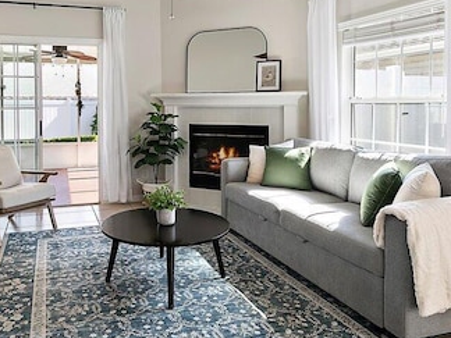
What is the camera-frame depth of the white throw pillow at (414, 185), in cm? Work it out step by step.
Edge pixels: (396, 194), (441, 194)
Physical span across the view ≈ 26.9 cm
Span in the image = 441 - 396 = 45 px
Focal length ≈ 430 px
Depth = focal length · physical span / span in the image = 430 · 26.9 / 45 = 257.0 cm
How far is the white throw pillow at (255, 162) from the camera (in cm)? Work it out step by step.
Edge pixels: (258, 145), (254, 184)
Physical span across the view ≈ 38.0 cm
Span in the image = √((258 - 254)² + (184 - 145)²) = 39 px
Depth = focal length · physical span / span in the image = 430 · 38.0 / 39 = 419.0 cm
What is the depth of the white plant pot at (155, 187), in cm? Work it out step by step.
Edge pixels: (138, 184), (170, 186)
Physical span across the view ≈ 38.4 cm
Span in the image = √((170 - 138)² + (186 - 184)²) = 32 px
Depth = focal length · physical span / span in the image = 430 · 38.4 / 32 = 516.0 cm
